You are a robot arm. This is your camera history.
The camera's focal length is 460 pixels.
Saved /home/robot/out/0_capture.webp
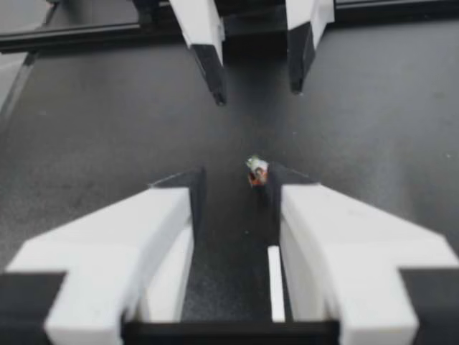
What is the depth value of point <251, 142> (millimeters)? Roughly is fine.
480
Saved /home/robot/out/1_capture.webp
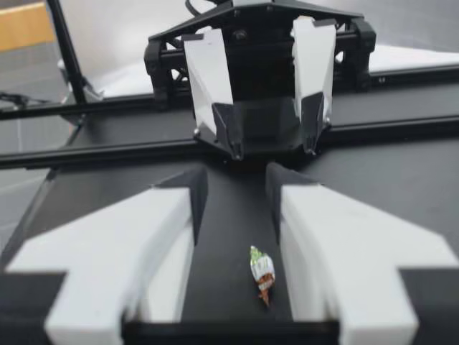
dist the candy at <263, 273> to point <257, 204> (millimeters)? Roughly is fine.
134
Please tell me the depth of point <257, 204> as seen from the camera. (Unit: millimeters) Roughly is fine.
566
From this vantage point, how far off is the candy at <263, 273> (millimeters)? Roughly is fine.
447
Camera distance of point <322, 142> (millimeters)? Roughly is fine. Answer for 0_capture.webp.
472
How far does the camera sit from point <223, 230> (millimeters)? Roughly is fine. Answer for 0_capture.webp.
410
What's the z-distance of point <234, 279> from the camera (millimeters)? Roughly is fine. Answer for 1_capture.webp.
469
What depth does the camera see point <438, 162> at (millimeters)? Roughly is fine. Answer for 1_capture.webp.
599
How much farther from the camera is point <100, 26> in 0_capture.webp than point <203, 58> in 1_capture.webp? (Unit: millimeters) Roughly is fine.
373
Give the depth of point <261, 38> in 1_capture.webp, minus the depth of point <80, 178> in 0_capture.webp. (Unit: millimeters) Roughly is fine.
-180
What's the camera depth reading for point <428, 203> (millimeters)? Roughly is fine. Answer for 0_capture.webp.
410
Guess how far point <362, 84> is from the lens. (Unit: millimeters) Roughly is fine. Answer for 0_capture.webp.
526
